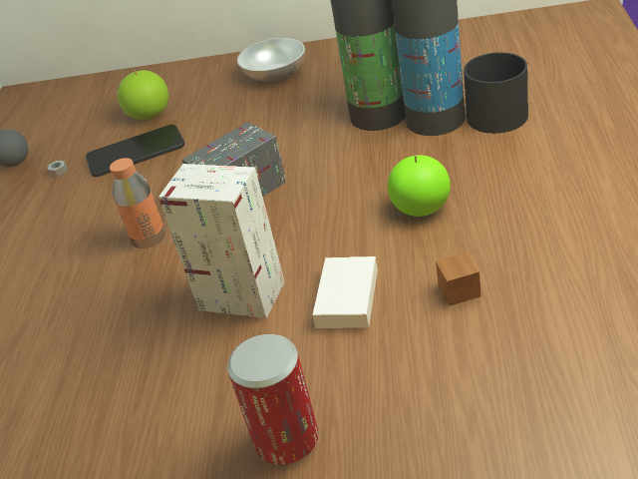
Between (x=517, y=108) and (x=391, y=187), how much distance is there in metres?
0.257

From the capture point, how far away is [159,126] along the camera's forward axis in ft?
4.571

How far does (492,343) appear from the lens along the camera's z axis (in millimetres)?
899

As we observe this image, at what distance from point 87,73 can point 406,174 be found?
812 millimetres

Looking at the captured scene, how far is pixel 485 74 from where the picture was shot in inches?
48.92

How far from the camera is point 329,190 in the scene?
116.9cm

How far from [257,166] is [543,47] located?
1.806 feet

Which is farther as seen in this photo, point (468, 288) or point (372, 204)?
point (372, 204)

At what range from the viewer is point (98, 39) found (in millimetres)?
1553

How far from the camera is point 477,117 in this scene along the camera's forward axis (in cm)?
120.8

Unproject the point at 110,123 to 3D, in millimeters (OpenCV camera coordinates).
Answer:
(-355, -198, 1430)

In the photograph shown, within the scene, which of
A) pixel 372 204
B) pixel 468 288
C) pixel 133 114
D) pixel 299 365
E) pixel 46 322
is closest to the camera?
pixel 299 365

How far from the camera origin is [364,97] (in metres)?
1.236

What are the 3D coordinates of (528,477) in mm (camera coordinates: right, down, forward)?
(191, 217, 766)

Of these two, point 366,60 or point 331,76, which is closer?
point 366,60

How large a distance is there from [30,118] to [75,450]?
31.34 inches

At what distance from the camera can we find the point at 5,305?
1.091m
